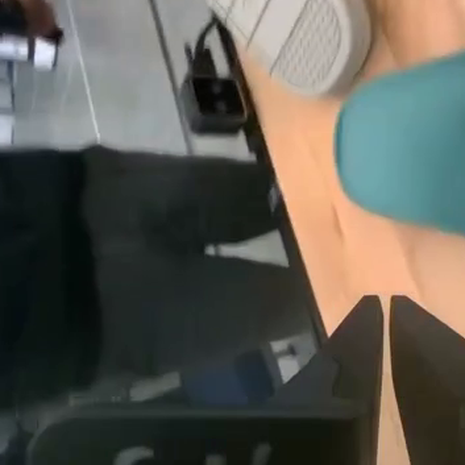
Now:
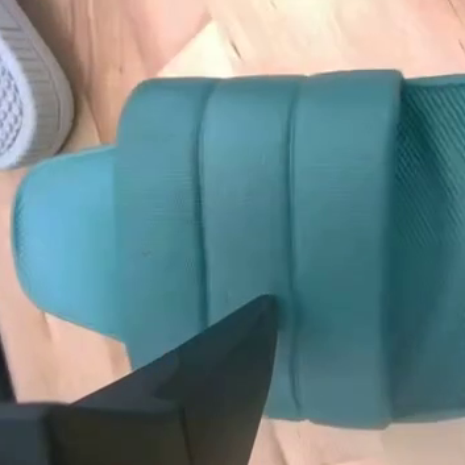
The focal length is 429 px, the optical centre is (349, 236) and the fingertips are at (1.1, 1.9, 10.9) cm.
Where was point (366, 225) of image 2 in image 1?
out of view
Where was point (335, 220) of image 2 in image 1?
out of view
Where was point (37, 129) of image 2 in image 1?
[349, 57]
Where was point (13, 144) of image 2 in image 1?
[328, 72]
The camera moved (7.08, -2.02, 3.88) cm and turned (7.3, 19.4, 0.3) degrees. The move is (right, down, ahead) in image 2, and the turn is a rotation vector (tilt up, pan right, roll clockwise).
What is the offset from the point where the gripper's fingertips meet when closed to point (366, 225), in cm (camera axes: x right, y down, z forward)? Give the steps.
Same point in image 1: out of view, so can't triangulate
Depth ≈ 9.9 cm
Right of the camera = (x − centre x) × depth ÷ focal length = (366 − 349) × 9.9 ÷ 429 = 0.4 cm
Down from the camera = (y − centre y) × depth ÷ focal length = (225 − 236) × 9.9 ÷ 429 = -0.3 cm
From the fingertips = (right, down, depth) − fingertips = (0.4, -0.3, 9.9) − (1.1, 1.9, 10.9) = (-0.7, -2.2, -1.0) cm
Between the fingers? no
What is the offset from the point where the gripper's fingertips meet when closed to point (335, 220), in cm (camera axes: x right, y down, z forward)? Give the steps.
Same point in image 1: out of view, so can't triangulate
Depth ≈ 10.0 cm
Right of the camera = (x − centre x) × depth ÷ focal length = (335 − 349) × 10.0 ÷ 429 = -0.3 cm
Down from the camera = (y − centre y) × depth ÷ focal length = (220 − 236) × 10.0 ÷ 429 = -0.4 cm
From the fingertips = (right, down, depth) − fingertips = (-0.3, -0.4, 10.0) − (1.1, 1.9, 10.9) = (-1.4, -2.3, -0.9) cm
Between the fingers? no
